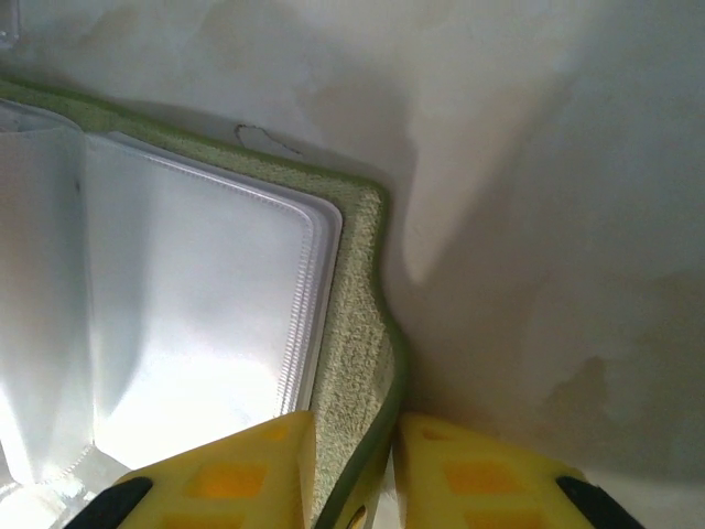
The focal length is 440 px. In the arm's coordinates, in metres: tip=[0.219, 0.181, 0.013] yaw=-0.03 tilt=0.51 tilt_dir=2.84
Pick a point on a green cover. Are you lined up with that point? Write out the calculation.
Green cover: at (360, 375)
Where the gripper would land: (361, 426)
Offset right in the image: about 0.000 m
Offset up in the image: about 0.013 m
Image right, in the arm's axes = (cos(yaw), sin(yaw)) = (cos(-0.03), sin(-0.03)) = (1.000, -0.030)
Image up, in the arm's axes = (-sin(yaw), cos(yaw)) = (0.030, 1.000)
Move = offset right * image right + offset up * image up = 0.000 * (1.000, -0.030) + 0.013 * (0.030, 1.000) = (0.000, 0.013) m
Target = tip + move = (0.219, 0.181) + (0.000, 0.013) = (0.219, 0.194) m
Length of the move = sqrt(0.000^2 + 0.013^2) = 0.013 m
Lined up (within 0.02 m)? 0.013 < 0.02, so yes
